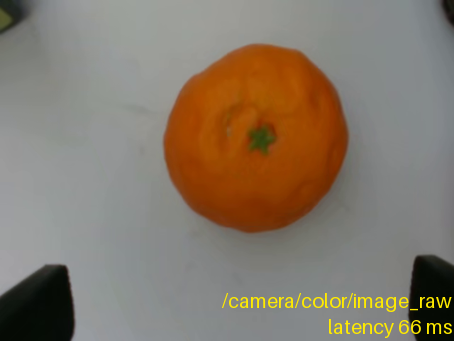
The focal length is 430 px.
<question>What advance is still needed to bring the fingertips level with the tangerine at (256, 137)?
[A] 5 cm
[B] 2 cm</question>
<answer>A</answer>
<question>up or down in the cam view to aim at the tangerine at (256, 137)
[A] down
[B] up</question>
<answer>B</answer>
